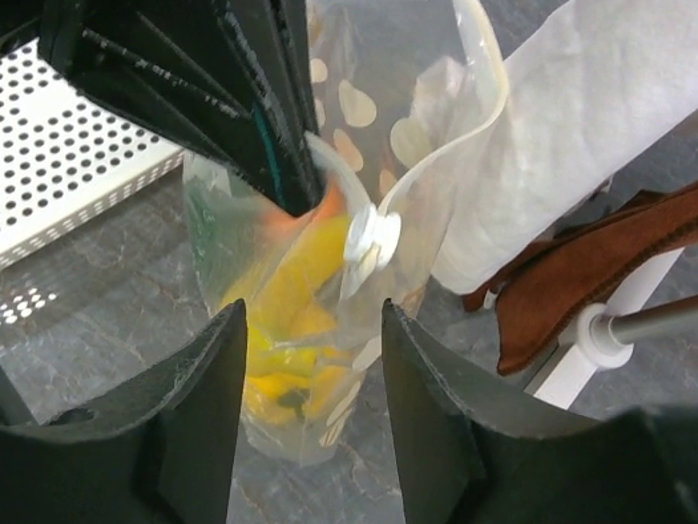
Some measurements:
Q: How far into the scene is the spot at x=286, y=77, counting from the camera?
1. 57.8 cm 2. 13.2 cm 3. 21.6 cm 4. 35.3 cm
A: 2
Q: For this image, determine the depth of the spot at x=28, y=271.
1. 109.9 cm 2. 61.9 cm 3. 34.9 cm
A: 3
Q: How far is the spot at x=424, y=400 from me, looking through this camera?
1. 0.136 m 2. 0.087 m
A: 2
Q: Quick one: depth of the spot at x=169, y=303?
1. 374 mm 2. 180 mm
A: 1
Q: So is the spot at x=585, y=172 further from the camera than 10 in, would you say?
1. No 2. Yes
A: 1
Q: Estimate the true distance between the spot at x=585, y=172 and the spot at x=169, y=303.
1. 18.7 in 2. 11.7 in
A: 2
